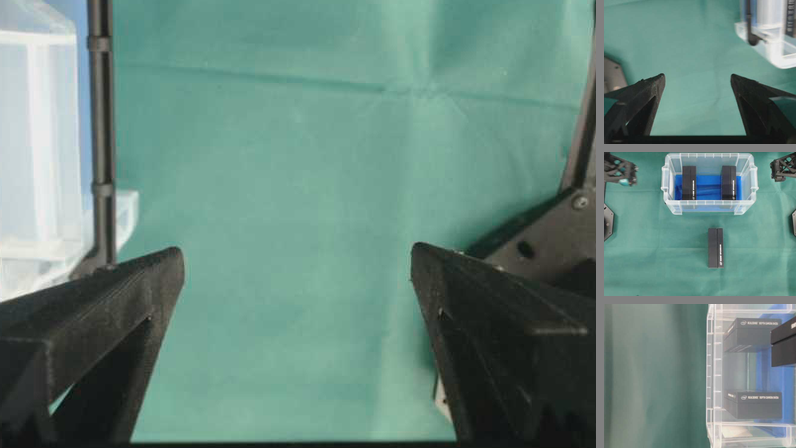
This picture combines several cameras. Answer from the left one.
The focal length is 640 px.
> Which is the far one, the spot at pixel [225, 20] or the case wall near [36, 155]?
The spot at pixel [225, 20]
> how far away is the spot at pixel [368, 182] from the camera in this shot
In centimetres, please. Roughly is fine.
Approx. 38 cm
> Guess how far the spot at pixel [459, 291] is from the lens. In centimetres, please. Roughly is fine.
Approx. 13 cm
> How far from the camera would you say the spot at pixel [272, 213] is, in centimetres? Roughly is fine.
Approx. 38 cm
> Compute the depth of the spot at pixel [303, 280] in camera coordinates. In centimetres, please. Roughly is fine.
Approx. 40 cm
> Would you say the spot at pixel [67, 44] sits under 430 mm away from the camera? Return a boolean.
True
